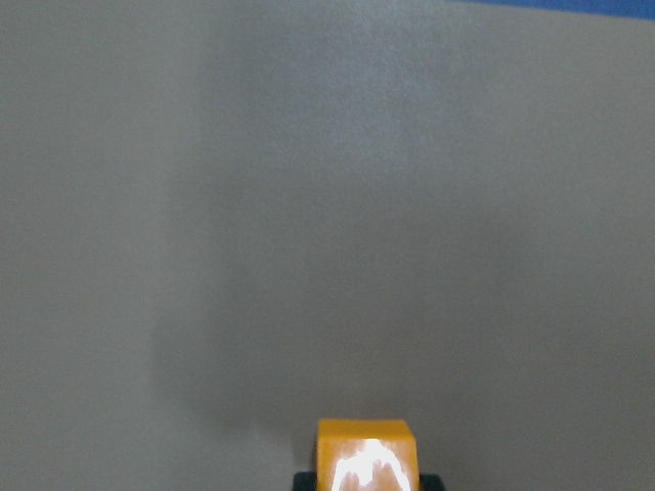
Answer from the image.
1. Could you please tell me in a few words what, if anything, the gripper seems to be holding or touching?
An orange block-like object
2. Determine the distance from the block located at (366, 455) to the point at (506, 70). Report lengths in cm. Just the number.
15.0
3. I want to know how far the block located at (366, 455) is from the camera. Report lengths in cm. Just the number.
14.8
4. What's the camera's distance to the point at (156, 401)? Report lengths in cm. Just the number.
17.4
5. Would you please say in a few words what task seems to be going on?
Picking up or placing an orange block
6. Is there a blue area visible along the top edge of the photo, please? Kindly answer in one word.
Yes
